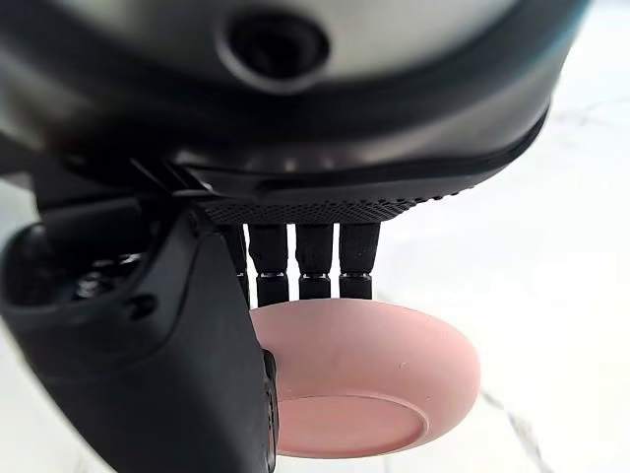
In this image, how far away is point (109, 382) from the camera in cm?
4.8

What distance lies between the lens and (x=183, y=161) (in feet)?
0.181

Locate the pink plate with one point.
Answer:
(370,385)

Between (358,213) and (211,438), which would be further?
(358,213)

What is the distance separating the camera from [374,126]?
0.057 metres

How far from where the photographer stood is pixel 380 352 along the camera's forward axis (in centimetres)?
11.0

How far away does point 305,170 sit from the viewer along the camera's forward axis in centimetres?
6.2

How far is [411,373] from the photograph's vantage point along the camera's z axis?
0.369 feet

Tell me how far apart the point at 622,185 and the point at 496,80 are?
1.713ft

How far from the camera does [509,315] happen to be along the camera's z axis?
0.386 metres

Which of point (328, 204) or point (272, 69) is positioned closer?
point (272, 69)

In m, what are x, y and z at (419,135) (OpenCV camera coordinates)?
(0.022, -0.023, 0.061)

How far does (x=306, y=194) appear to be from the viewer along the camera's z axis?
6.8 centimetres

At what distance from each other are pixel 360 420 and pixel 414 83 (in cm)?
14.6

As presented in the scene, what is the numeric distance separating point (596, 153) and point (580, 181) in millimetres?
48

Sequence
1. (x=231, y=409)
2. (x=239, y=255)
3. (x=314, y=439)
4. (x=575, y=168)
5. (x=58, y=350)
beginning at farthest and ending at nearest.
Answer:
(x=575, y=168) > (x=314, y=439) > (x=239, y=255) > (x=231, y=409) > (x=58, y=350)

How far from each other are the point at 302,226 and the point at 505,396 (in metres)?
0.394

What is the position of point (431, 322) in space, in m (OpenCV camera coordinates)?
(0.047, 0.030, 0.120)
